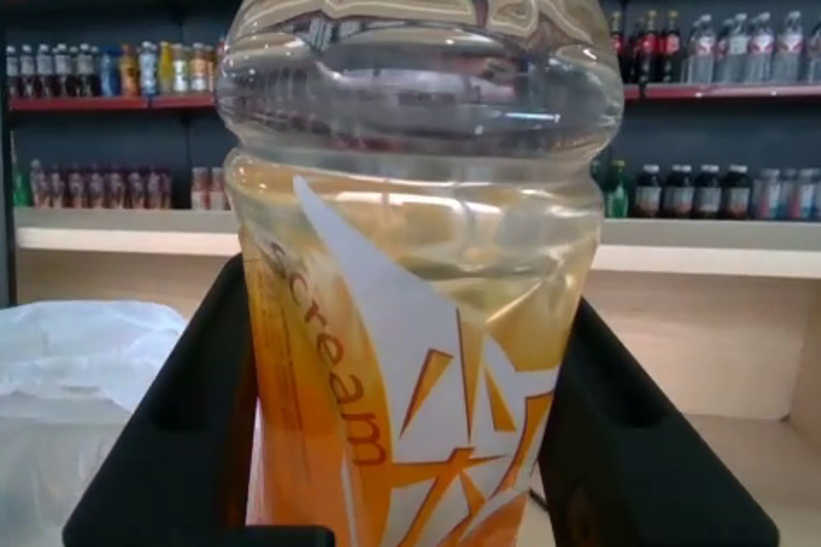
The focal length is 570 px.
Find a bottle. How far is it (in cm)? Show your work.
Location: (790, 40)
Edges: (784, 83), (796, 10)
Apparent span = sqrt((796 - 784)^2 + (83 - 10)^2) = 74 px
Real span: about 19.7 cm
Distance from the camera = focal length * real span / apparent span = 570 * 19.7 / 74 = 151.7 cm
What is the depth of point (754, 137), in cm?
158.5
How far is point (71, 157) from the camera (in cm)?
195.4
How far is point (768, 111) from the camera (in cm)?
155.3
